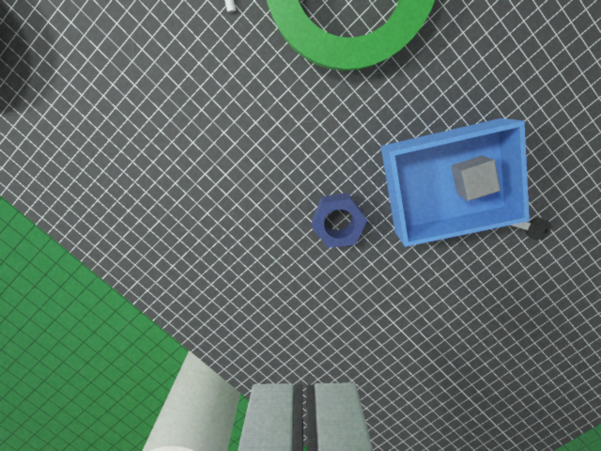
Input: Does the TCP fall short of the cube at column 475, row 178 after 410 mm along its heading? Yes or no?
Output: no
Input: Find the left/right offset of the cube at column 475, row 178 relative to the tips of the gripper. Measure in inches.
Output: Maybe 5.1 in to the right.
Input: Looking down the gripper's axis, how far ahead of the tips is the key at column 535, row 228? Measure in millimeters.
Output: Roughly 232 mm ahead of the tips.
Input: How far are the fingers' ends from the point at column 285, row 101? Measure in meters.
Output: About 0.248 m.
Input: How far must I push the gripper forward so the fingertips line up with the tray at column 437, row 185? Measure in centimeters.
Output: About 23.4 cm.
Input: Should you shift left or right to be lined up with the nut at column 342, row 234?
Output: Pretty sure it's right.
